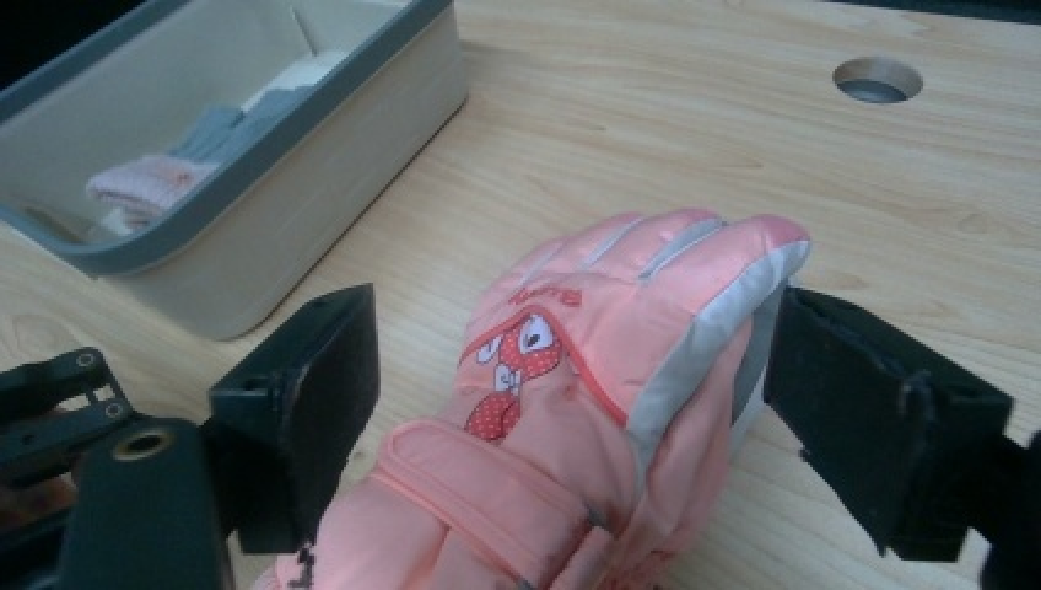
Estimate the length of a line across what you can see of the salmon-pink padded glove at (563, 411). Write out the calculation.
Physical size ≈ 9.6 cm
Endpoints: (470, 343), (706, 515)
Size in pixels = √((706 − 470)² + (515 − 343)²) = 292 px
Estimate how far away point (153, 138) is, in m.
0.373
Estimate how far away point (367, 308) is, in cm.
9.4
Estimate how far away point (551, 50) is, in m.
0.408
